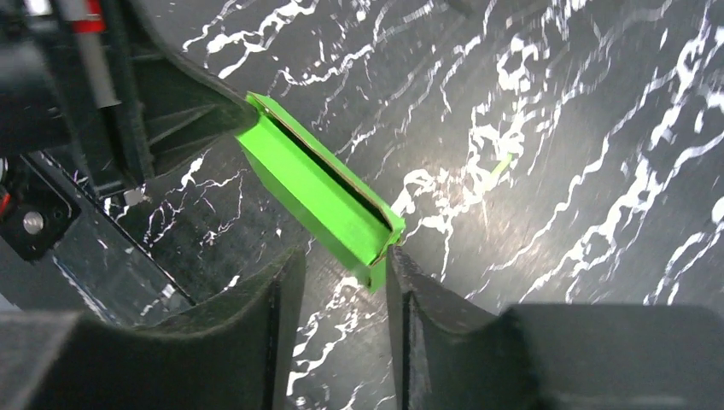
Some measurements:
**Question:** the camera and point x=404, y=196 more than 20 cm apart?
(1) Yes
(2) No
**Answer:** 1

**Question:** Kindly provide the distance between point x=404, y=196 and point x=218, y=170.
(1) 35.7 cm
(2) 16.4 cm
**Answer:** 2

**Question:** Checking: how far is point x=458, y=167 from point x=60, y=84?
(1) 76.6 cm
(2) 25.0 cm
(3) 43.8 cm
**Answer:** 2

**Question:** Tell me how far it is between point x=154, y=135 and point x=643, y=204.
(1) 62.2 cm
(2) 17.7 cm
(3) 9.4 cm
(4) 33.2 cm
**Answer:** 4

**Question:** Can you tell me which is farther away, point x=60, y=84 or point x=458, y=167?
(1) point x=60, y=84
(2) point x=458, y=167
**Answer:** 2

